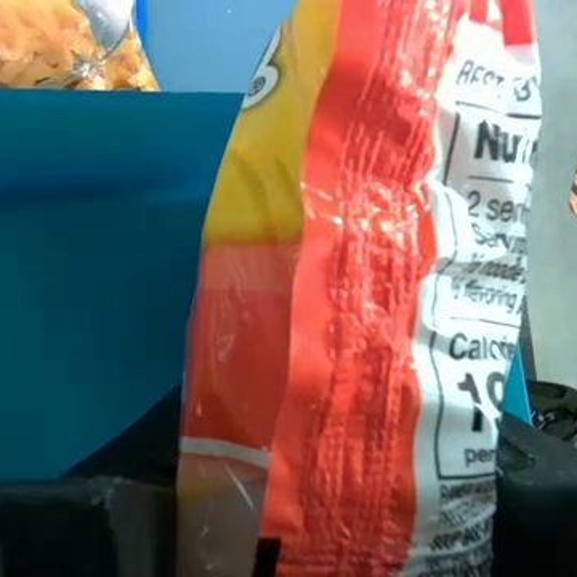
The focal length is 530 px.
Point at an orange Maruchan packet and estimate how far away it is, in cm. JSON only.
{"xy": [364, 262], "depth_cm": 5.6}
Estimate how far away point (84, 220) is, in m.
0.154
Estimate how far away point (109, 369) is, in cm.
15.4
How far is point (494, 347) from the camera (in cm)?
6.1
